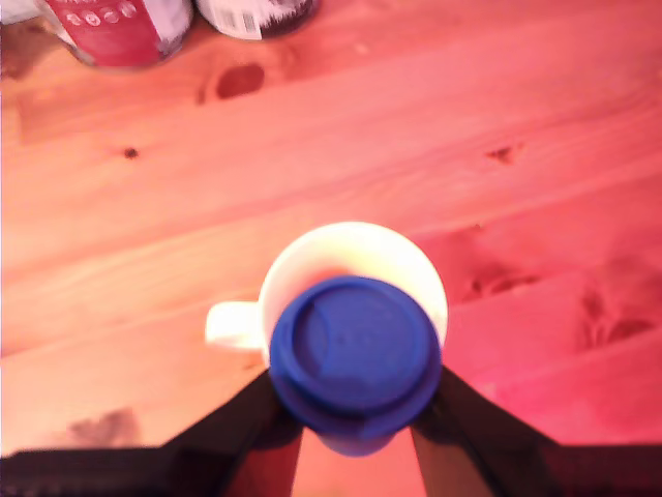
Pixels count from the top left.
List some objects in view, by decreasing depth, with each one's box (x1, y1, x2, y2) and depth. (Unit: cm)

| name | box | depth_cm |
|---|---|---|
| red and white can | [40, 0, 193, 68] | 29.4 |
| white mug | [206, 222, 448, 367] | 22.0 |

